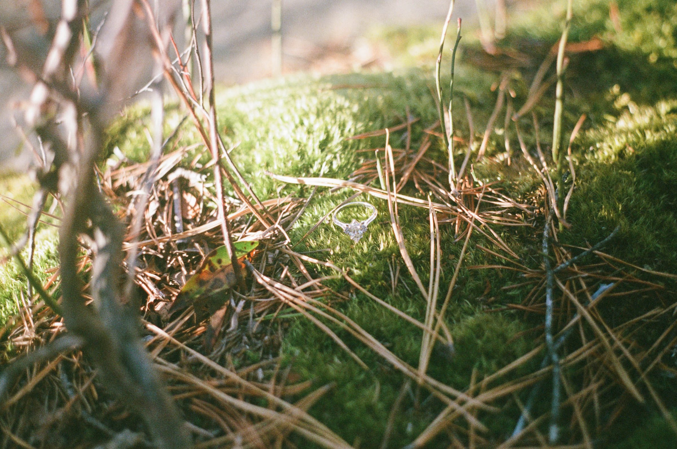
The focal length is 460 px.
From the viewpoint of this photo, the diamond solitaire ring at [355, 225] is 221 millimeters away.
The width of the diamond solitaire ring at [355, 225] is 19 millimeters.
The distance of the fallen leaf at [213, 274] from the diamond solitaire ring at [355, 225] is about 70 millimeters.
